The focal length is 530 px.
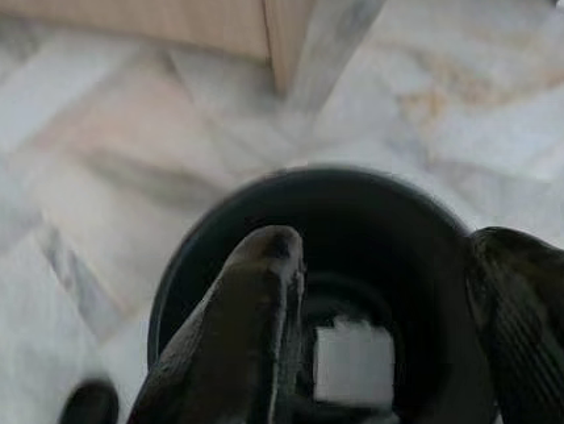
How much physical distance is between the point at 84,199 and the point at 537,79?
0.713 meters

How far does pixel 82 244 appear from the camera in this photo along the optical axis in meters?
0.768

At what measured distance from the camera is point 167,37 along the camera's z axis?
0.765 metres

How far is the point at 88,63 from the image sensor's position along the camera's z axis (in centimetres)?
86.4

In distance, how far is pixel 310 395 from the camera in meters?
0.687

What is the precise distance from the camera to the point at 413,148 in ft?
2.593

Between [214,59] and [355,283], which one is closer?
[355,283]

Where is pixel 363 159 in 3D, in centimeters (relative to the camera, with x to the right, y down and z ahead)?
(12.1, -7.7, 79.0)

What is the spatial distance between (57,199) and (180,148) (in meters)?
0.194

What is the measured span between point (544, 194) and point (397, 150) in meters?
0.222

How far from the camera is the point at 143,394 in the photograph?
6.2cm

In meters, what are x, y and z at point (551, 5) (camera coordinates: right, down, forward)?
(0.440, -0.337, 0.844)

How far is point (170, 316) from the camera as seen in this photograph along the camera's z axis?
0.451m

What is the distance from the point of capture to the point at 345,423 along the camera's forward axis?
0.678 metres

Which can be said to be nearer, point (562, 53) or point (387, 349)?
point (387, 349)

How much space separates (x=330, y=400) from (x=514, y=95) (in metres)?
0.532

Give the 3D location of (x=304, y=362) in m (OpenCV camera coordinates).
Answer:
(0.029, 0.197, 0.694)

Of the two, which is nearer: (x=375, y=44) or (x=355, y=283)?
(x=355, y=283)

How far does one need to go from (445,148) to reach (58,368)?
62.4 cm

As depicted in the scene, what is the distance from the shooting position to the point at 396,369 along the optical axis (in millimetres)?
674

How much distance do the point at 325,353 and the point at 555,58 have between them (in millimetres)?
583
